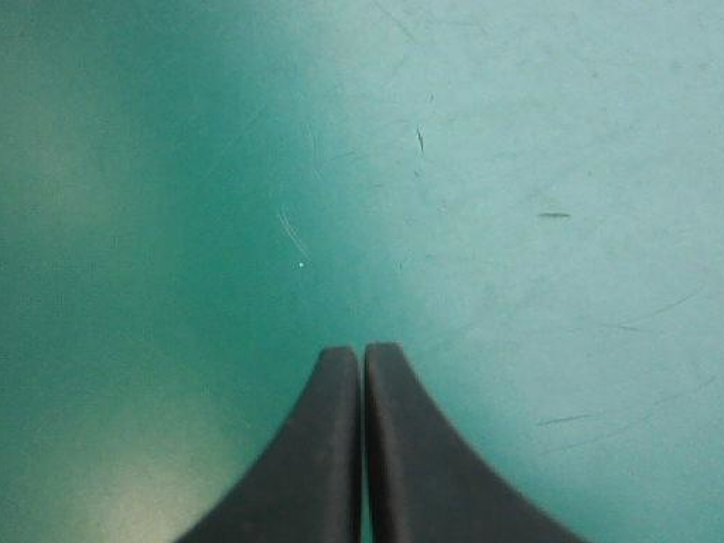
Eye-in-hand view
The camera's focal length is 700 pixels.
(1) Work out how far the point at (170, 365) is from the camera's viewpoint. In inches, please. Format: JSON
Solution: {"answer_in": 9.3}
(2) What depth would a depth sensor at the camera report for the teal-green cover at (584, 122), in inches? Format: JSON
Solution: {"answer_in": 9.3}
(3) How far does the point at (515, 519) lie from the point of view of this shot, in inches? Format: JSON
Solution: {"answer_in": 2.8}
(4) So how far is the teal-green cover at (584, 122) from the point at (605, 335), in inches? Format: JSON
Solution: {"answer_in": 2.8}
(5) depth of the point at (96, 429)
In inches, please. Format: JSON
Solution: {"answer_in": 9.2}
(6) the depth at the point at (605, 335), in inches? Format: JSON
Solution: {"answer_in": 8.8}
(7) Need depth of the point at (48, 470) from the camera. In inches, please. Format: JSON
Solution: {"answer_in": 9.2}
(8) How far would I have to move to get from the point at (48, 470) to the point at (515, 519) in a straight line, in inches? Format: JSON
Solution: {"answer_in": 8.0}
